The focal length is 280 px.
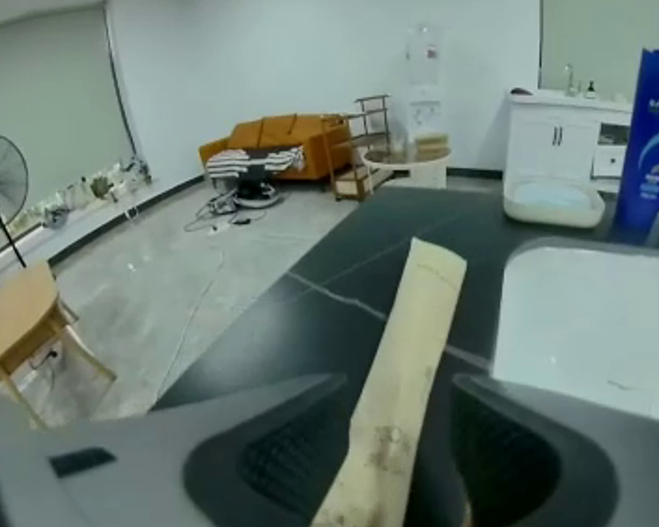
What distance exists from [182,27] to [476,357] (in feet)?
16.093

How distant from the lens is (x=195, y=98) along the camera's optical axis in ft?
11.874

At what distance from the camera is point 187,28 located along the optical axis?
10.272ft

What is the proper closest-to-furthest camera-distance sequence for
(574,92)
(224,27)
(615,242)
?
1. (615,242)
2. (574,92)
3. (224,27)

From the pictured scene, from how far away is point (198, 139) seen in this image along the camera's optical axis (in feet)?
12.709

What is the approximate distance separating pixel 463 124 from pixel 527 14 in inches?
44.44

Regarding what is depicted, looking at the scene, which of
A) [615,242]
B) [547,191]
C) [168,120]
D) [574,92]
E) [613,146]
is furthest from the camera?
[168,120]

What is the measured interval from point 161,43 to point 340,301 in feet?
15.149

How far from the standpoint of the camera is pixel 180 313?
1.625 metres

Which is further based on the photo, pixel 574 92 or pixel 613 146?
pixel 574 92

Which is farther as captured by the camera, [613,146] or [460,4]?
[460,4]

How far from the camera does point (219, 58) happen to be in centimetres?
318.3

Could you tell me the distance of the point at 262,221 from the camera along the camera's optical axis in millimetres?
2420

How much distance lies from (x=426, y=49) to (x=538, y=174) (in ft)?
4.300

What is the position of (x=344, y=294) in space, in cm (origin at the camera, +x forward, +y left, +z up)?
(23.3, -1.2, -2.6)

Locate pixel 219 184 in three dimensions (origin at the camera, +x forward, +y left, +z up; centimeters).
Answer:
(372.6, 151.2, 103.7)

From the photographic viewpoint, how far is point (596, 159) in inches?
53.45

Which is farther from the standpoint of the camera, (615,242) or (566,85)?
(566,85)

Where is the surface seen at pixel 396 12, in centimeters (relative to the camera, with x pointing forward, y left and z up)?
(192.4, -49.3, 226.0)

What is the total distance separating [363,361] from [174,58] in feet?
15.304

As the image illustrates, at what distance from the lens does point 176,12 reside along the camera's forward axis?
292.0 centimetres

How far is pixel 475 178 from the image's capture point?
2.389 metres

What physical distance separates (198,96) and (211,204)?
2.079 metres
